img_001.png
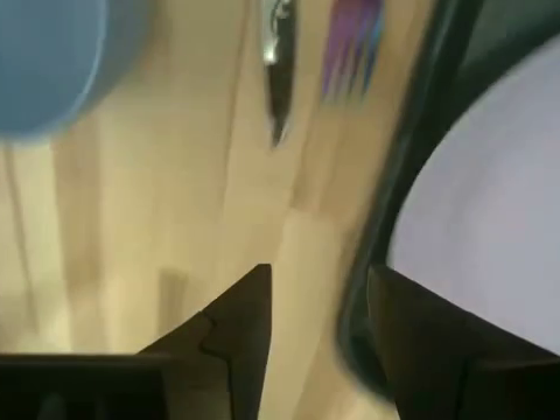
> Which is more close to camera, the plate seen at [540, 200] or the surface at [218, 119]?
That would be the plate seen at [540, 200].
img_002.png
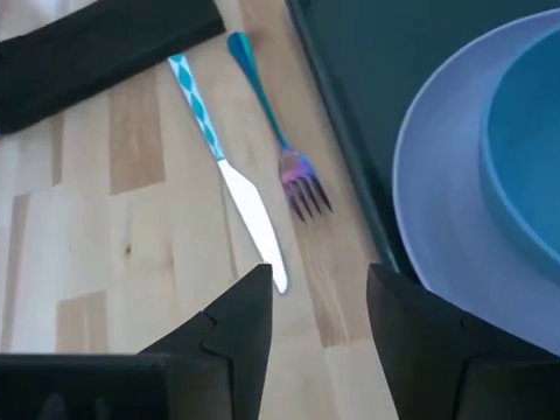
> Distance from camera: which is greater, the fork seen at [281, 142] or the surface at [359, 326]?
The fork seen at [281, 142] is deeper.
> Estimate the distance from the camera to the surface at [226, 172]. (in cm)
It's roughly 28.9 centimetres from the lens.
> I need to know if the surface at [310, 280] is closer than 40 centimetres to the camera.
yes
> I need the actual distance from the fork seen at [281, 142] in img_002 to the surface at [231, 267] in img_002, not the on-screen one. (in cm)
It's about 10.1 centimetres.
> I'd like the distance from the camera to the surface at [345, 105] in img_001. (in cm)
Around 20.5 centimetres.
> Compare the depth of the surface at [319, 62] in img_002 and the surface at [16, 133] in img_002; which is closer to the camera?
Should be the surface at [319, 62] in img_002.
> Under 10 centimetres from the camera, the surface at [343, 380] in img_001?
no
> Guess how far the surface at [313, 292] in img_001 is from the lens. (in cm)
Depth: 26.3 centimetres.
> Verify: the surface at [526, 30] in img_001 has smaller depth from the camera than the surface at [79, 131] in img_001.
yes
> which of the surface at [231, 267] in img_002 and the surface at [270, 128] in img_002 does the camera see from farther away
The surface at [270, 128] in img_002 lies farther out.
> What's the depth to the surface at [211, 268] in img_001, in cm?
27.7 centimetres.
